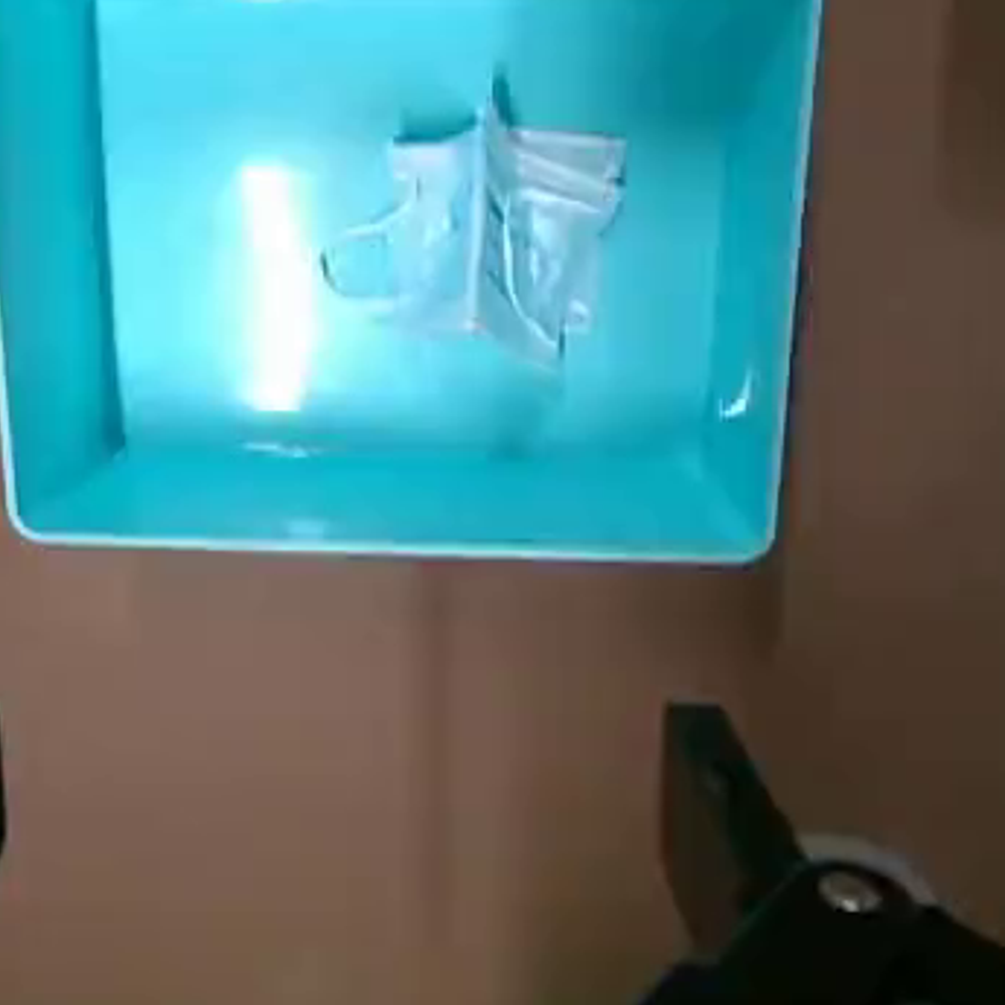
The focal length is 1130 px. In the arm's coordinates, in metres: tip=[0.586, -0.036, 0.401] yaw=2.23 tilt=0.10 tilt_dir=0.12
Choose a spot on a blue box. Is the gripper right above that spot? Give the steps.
Blue box: pixel (190, 109)
Going straight down, the gripper lands at: (435, 292)
Error right in the picture: about -0.116 m
Error up in the picture: about 0.086 m
Picture right, in the arm's axes = (cos(yaw), sin(yaw)) = (cos(2.23), sin(2.23)) = (-0.612, 0.790)
Picture up, in the arm's axes = (-sin(yaw), cos(yaw)) = (-0.790, -0.612)
Move = error right * picture right + error up * picture up = -0.116 * (-0.612, 0.790) + 0.086 * (-0.790, -0.612) = (0.003, -0.144) m
Target = tip + move = (0.586, -0.036) + (0.003, -0.144) = (0.589, -0.180) m
Length of the move = sqrt(0.003^2 + (-0.144)^2) = 0.144 m
Lined up (within 0.02 m)? 0.144 >= 0.02, so no
